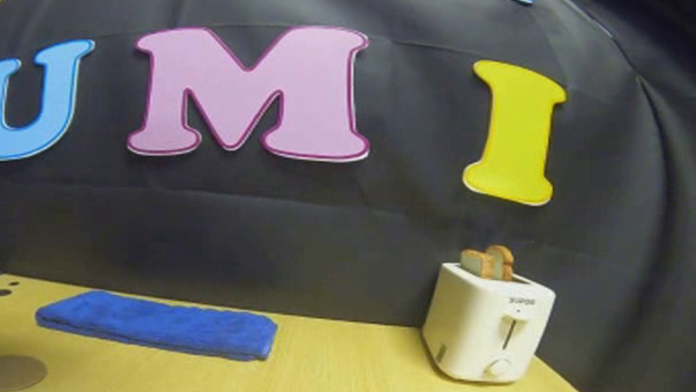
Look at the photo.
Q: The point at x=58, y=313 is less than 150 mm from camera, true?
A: No
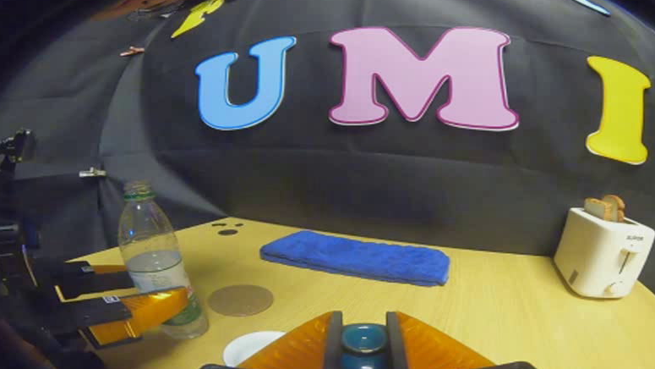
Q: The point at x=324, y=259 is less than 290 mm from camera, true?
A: No
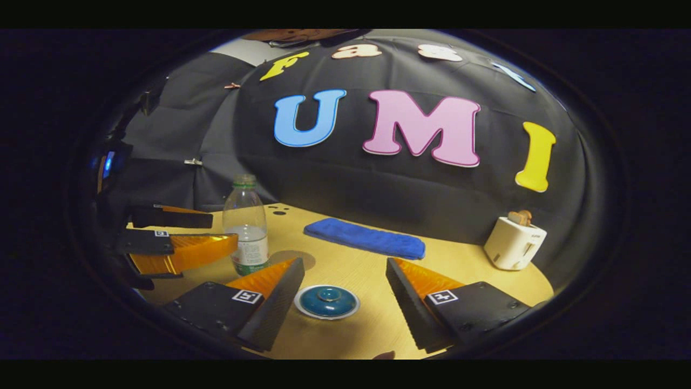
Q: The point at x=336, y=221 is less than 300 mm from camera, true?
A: No
